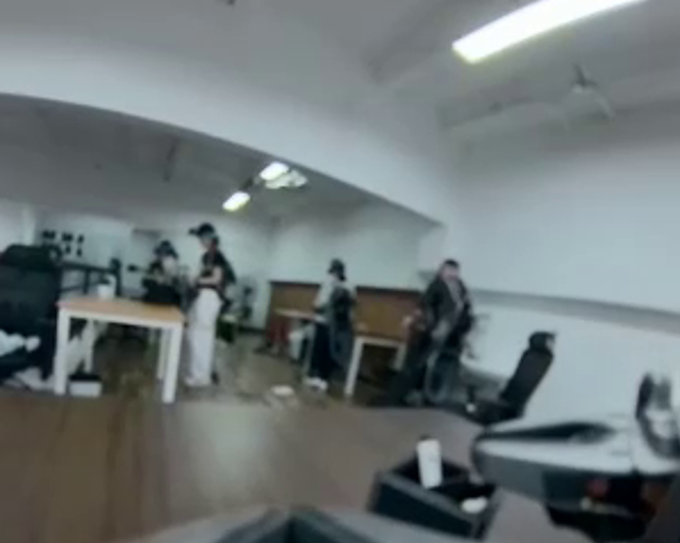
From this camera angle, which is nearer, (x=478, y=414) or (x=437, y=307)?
(x=478, y=414)

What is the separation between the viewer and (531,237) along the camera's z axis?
10.460 ft

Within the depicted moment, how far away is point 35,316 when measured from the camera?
161.2 cm

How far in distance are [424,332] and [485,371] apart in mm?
826

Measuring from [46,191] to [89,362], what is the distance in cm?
303.8

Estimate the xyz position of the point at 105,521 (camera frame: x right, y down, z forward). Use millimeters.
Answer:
(-214, 227, 217)

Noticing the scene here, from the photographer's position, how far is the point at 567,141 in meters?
3.00

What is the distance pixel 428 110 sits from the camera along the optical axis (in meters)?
3.76

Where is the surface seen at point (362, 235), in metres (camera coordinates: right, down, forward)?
(0.363, -0.580, 5.523)

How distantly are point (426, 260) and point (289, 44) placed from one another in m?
2.64

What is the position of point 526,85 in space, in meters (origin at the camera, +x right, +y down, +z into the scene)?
(1.725, -1.745, 2.938)

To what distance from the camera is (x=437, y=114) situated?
3841 mm

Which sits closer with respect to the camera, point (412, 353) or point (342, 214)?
point (412, 353)

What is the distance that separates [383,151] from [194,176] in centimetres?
319.1

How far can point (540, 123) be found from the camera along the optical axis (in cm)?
322.3

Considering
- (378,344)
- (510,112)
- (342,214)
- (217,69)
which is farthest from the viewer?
(342,214)

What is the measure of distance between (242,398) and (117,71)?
2.94 metres

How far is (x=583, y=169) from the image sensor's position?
9.315 ft

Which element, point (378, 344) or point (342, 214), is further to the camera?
point (342, 214)

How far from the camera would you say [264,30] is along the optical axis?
2.74 m

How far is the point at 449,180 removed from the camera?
12.925 ft

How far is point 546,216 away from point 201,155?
476.4cm

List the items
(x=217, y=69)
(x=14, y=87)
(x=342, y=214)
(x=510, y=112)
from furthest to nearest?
(x=342, y=214) → (x=510, y=112) → (x=217, y=69) → (x=14, y=87)
